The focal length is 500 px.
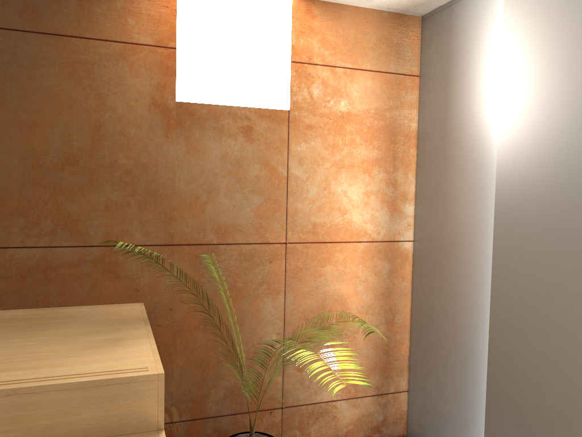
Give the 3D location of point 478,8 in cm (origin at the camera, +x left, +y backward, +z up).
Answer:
(-93, -248, 103)

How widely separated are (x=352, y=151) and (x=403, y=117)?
1.28 feet

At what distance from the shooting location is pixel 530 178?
2.04m

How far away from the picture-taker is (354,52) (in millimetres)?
2812

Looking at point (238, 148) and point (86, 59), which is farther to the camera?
point (238, 148)

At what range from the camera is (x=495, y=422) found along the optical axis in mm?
2197

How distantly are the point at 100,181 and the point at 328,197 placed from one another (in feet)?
3.91

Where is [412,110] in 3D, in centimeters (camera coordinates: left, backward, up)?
(-71, -296, 63)

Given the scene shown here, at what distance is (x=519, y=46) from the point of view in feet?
6.83

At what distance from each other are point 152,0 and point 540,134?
1860 millimetres

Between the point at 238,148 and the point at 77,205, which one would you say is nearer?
the point at 77,205

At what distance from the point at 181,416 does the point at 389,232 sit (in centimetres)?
152

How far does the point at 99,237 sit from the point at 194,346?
2.40ft

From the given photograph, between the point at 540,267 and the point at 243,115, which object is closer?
the point at 540,267

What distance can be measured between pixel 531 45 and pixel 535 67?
0.09 m

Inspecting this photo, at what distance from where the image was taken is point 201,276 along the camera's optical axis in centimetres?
259

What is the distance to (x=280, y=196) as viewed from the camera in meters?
2.71

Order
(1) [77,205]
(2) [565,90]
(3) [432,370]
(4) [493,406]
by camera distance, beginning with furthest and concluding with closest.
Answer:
1. (3) [432,370]
2. (1) [77,205]
3. (4) [493,406]
4. (2) [565,90]

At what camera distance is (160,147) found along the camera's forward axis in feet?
8.16

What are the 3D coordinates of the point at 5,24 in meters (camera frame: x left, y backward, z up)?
(1.26, -2.23, 0.86)

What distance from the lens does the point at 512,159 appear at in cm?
211

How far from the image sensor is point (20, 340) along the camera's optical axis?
1.86m

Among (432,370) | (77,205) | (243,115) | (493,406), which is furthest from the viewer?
(432,370)
